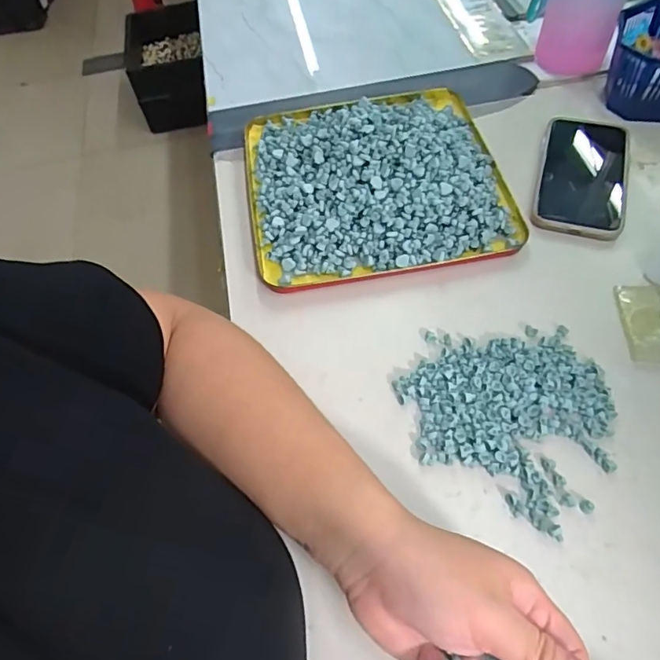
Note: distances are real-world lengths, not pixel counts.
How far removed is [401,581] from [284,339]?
0.724ft

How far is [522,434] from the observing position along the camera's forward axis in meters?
0.36

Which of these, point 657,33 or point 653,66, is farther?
point 657,33

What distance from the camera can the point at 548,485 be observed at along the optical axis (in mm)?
341

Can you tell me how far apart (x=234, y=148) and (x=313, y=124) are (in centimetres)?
9.2

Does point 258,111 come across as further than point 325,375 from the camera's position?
Yes

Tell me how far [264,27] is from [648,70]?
19.99 inches

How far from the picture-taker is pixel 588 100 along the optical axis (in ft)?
1.90

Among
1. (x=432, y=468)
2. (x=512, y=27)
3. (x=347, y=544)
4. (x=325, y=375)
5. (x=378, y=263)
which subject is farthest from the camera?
(x=512, y=27)

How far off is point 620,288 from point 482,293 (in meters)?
0.11

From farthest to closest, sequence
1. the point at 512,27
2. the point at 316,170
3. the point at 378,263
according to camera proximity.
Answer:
1. the point at 512,27
2. the point at 316,170
3. the point at 378,263

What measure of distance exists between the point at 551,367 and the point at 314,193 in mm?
257

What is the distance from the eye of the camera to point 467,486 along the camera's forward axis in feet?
1.14

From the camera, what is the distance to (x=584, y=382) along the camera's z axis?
37.4 centimetres

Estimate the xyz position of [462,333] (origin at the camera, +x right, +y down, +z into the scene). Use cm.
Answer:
(10.7, 0.2, 40.9)

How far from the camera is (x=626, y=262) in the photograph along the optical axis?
1.440 feet

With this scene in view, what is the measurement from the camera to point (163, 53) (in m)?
2.09

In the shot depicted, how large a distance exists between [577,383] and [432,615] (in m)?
0.21

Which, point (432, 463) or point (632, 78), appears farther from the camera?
point (632, 78)

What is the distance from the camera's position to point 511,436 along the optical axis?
0.36m

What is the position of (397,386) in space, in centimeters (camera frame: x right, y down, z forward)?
(5.1, 4.2, 38.6)

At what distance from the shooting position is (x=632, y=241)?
0.45 m

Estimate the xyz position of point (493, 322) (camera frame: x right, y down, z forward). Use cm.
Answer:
(13.4, -0.7, 41.5)
